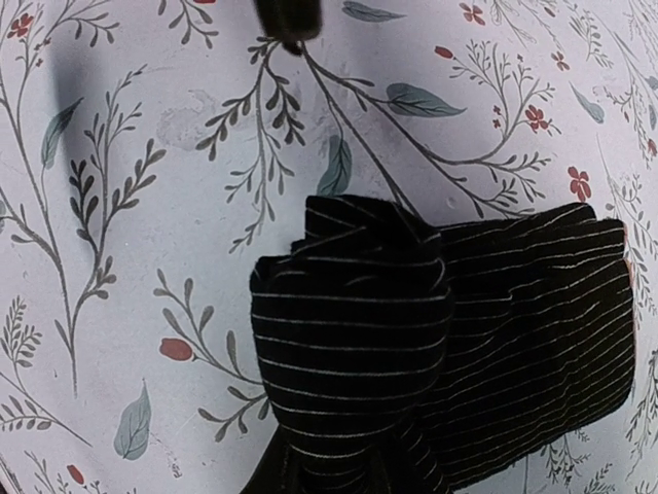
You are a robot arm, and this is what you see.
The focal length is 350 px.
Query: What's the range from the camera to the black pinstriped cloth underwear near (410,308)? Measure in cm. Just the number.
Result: 6.3
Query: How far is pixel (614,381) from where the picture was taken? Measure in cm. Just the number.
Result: 10.4
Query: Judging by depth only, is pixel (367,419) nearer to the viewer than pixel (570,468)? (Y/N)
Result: Y
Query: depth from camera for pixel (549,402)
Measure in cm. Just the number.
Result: 10.3
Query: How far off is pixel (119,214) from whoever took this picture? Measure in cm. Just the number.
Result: 9.9
